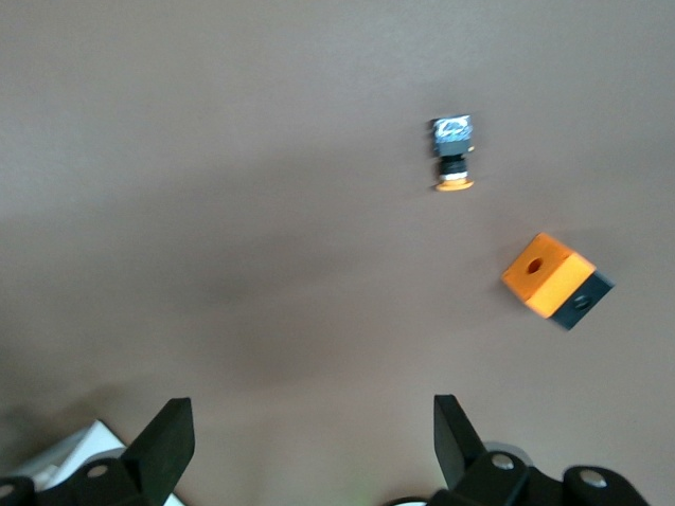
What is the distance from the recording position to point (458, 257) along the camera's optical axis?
19.56 inches

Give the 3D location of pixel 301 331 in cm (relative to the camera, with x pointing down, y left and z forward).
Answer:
(10.2, 4.7, 53.2)

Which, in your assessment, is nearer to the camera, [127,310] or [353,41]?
[353,41]

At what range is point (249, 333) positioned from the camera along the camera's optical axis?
1.752 feet

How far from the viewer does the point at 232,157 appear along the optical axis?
45.8 cm

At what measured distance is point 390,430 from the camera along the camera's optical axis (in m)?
0.59

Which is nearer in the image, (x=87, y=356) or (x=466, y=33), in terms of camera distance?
(x=466, y=33)

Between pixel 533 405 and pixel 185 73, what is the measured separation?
2.008ft

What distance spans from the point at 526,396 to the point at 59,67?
2.278ft

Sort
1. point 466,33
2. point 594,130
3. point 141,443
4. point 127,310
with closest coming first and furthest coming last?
point 141,443 < point 466,33 < point 594,130 < point 127,310

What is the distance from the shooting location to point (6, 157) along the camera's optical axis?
0.46 m

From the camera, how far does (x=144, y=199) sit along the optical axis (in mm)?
474

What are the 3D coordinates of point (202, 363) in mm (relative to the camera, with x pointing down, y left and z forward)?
(149, 181, 549)

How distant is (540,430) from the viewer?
58.7 centimetres

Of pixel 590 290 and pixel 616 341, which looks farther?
pixel 616 341

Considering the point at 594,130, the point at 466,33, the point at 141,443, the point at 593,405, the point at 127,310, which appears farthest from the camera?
the point at 593,405

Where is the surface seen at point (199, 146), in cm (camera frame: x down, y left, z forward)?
(-11.8, 15.3, 45.4)

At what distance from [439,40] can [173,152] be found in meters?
0.31

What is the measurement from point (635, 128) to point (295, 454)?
60.6 cm

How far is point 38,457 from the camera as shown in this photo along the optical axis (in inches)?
23.29

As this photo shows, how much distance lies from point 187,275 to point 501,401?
1.503 ft

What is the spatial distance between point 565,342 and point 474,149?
289mm

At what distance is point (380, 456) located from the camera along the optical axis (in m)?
0.60
